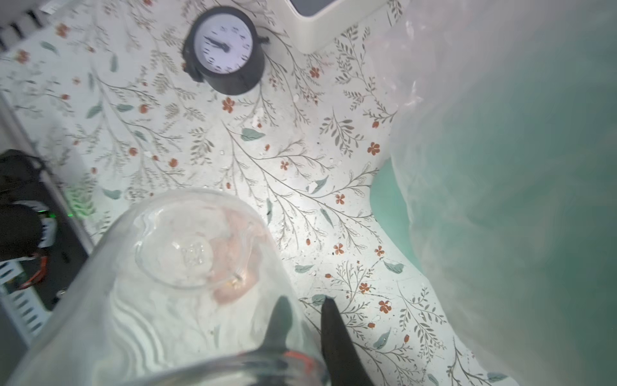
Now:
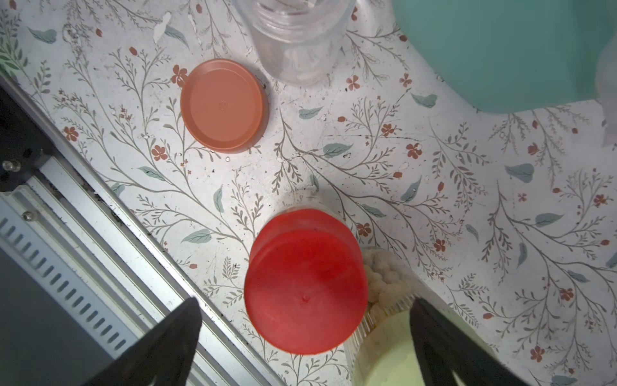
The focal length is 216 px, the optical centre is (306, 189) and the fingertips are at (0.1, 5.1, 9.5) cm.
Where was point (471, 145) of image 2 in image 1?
[431, 306]
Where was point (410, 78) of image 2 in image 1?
[382, 249]
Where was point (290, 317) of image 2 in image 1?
out of view
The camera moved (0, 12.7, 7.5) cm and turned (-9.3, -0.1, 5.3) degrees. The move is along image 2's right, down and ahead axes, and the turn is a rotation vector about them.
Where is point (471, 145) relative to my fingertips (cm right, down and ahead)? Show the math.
In image 1: (431, 306)
Lens distortion: small, but non-square pixels can throw off triangulation
Depth ~ 23.4 cm
Right of the camera ~ 18.0 cm
Down from the camera ~ -4.4 cm
Offset = (right, down, depth) - fingertips = (18.0, -4.4, 23.4) - (0.1, 5.1, 9.5) = (17.9, -9.5, 13.9) cm
Between the fingers? no
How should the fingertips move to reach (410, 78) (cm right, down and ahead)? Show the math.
In image 1: (382, 249)
Lens distortion: small, but non-square pixels can throw off triangulation
Depth ~ 22.6 cm
Right of the camera ~ 10.9 cm
Down from the camera ~ -10.8 cm
Offset = (right, down, depth) - fingertips = (10.9, -10.8, 22.6) - (0.1, 5.1, 9.5) = (10.8, -15.9, 13.1) cm
Between the fingers? no
